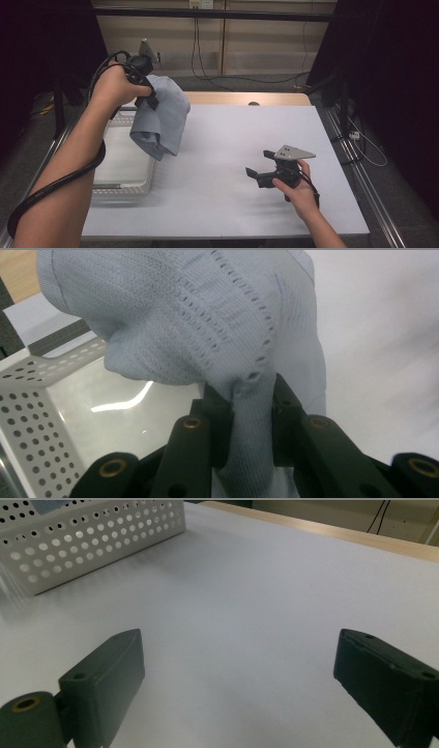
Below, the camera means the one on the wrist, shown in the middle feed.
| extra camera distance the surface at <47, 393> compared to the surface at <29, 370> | 5 cm |
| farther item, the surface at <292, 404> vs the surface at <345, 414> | the surface at <345, 414> |
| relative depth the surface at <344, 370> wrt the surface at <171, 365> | 25 cm |
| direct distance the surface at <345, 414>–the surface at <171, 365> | 33 cm |
